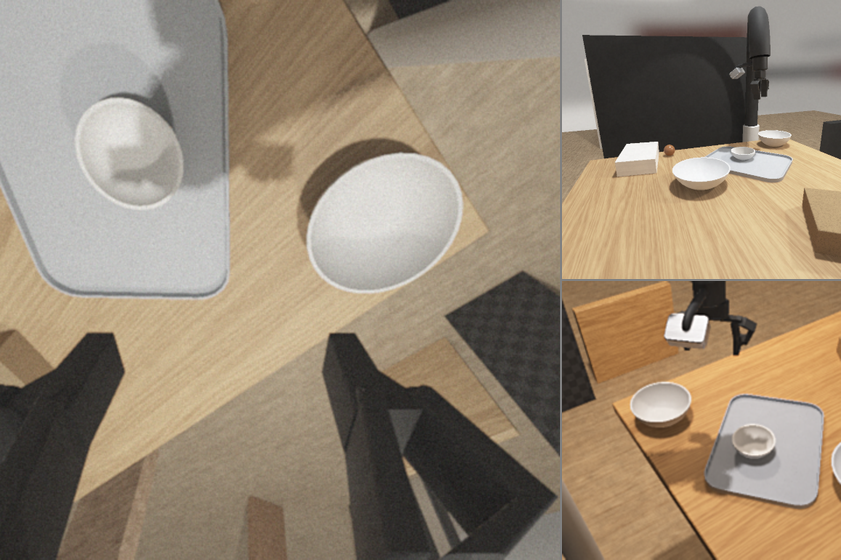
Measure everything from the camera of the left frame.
Along the viewing direction, how far away is the tray at [41, 104]? Roughly is fine. Use a full sentence. Answer: Looking through the camera, the tray at [41, 104] is about 22 cm away.
What's the depth to the bowl at [130, 152]? Roughly is fine. Use a full sentence. Answer: From where the picture was taken, the bowl at [130, 152] is about 25 cm away.
What's the depth of the spot at [204, 156] in this frame? Roughly is fine. Use a full sentence. Answer: Relative to the camera, the spot at [204, 156] sits at a depth of 26 cm.
Determine whether the spot at [366, 2] or the spot at [361, 96] is closer to the camera. Use a full sentence. Answer: Between the spot at [366, 2] and the spot at [361, 96], the one more in the foreground is the spot at [361, 96].
Quick one: depth of the spot at [35, 298]? Roughly is fine. Tell me briefly. Answer: The depth at the spot at [35, 298] is 33 cm.
i need the depth for the spot at [52, 339]
Roughly is fine. Answer in a sentence. Answer: The distance between the camera and the spot at [52, 339] comes out to 37 cm.
If I drew a straight line from the spot at [439, 367] to the bowl at [130, 152], how long would it be? Roughly is fine. Use a full sentence. Answer: The actual distance between the spot at [439, 367] and the bowl at [130, 152] is close to 159 cm.
